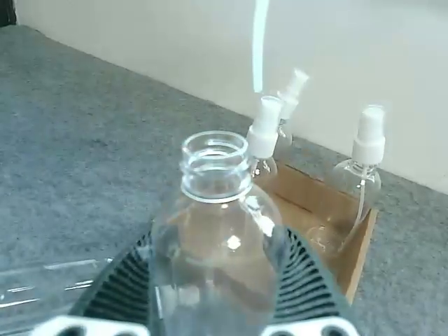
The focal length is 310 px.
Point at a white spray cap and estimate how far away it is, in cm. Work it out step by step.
Position in the image: (367, 152)
Edges: (366, 164), (373, 105)
Apparent span = √((373 - 366)² + (164 - 105)²) = 59 px
Physical span ≈ 4.4 cm
Depth = focal length · physical span / apparent span = 310 · 4.4 / 59 = 23.1 cm
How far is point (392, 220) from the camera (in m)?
0.360
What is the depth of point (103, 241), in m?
0.270
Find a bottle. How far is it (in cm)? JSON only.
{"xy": [220, 239], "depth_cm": 9.8}
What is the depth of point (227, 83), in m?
0.492
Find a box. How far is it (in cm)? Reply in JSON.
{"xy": [297, 194], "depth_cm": 34.1}
